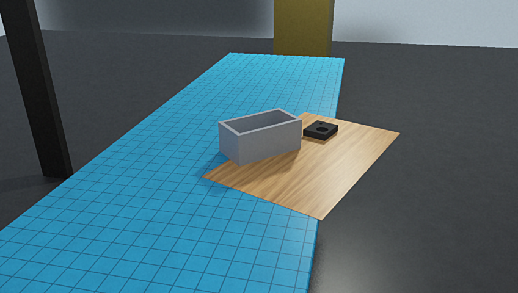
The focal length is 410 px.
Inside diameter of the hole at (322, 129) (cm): 3.0
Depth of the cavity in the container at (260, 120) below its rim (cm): 6.2
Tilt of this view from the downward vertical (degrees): 64
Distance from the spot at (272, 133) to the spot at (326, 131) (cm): 16.8
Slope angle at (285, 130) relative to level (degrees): 90
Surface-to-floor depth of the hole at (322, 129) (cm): 1.0
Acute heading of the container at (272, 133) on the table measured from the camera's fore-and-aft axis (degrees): 58
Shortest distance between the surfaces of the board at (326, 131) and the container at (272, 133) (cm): 4.7
